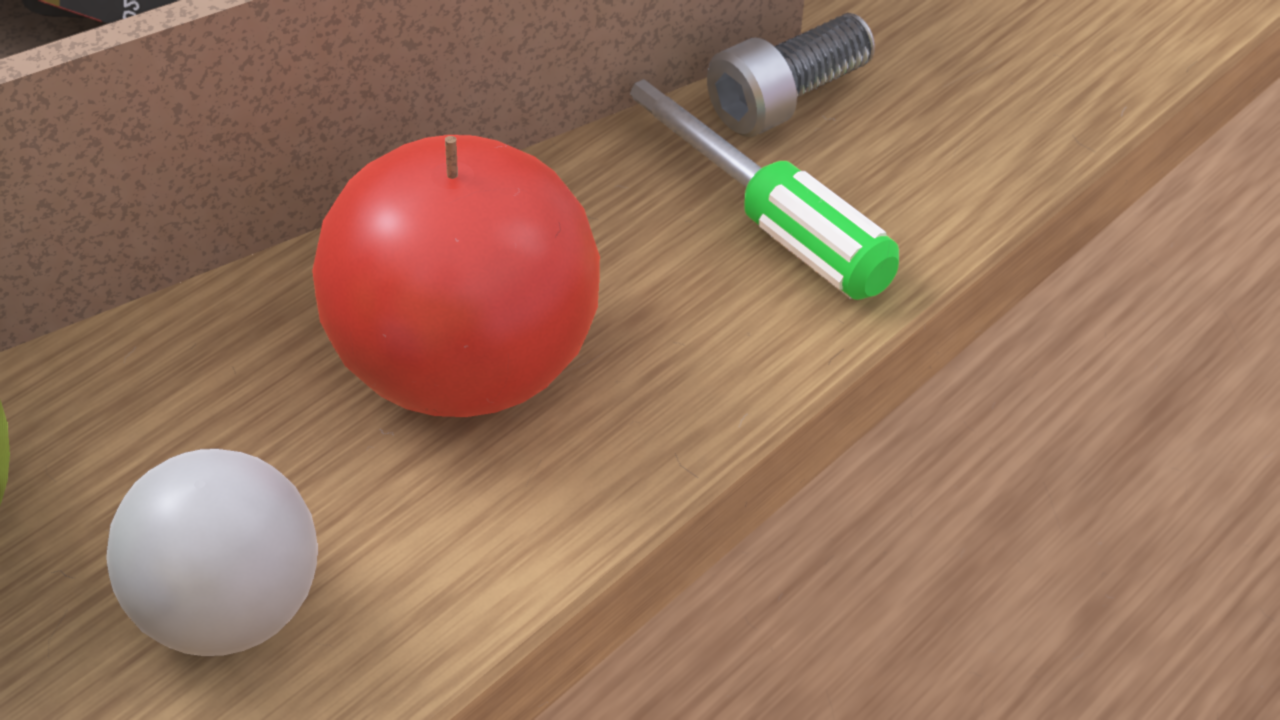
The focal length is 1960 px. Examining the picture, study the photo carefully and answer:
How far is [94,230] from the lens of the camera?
1.541ft

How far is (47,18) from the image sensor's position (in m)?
0.57

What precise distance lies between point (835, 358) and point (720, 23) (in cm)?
11.9

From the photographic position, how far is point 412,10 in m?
0.48

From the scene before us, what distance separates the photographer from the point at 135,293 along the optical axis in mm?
490

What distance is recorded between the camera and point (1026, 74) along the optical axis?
567 mm

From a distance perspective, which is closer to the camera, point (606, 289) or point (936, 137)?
point (606, 289)

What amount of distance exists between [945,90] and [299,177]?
187 millimetres

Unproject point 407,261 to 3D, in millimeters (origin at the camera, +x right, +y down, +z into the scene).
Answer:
(-50, -21, 424)

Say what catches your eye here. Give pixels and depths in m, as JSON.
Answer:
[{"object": "bolt", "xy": [783, 72], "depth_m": 0.529}, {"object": "ball", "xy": [212, 552], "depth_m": 0.387}]

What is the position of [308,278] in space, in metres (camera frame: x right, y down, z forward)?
(-0.084, -0.021, 0.498)

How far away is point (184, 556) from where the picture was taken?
387mm

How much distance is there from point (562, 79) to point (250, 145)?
91 mm

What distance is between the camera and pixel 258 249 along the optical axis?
0.50 metres

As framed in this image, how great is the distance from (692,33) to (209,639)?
23.5 centimetres

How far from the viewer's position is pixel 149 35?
0.44 meters

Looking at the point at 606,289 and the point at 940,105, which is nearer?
the point at 606,289

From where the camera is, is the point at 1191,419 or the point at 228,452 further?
the point at 1191,419
